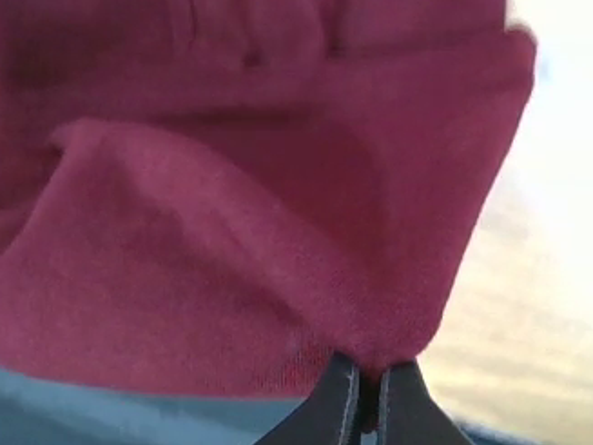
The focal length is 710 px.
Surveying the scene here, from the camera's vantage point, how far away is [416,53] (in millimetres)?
289

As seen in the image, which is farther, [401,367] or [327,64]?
[327,64]

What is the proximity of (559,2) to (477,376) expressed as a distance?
0.624ft

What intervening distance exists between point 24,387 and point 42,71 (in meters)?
0.183

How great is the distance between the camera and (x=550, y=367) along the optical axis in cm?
35.4

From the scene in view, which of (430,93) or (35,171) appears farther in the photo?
(35,171)

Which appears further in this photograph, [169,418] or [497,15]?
[169,418]

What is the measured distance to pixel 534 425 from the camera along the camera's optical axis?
37.1cm

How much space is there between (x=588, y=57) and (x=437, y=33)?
0.214 ft

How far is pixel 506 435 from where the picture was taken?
0.376 meters

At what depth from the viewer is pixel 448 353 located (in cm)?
36.0

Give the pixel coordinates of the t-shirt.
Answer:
(202, 238)

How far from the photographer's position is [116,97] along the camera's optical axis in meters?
0.316

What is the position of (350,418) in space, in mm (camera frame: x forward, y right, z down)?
(101, 8, 28)

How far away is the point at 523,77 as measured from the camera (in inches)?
11.23

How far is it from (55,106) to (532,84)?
0.668 feet

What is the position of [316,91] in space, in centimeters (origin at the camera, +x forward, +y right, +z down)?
(29.4, 0.9, -5.3)

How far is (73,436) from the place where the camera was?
1.389 feet
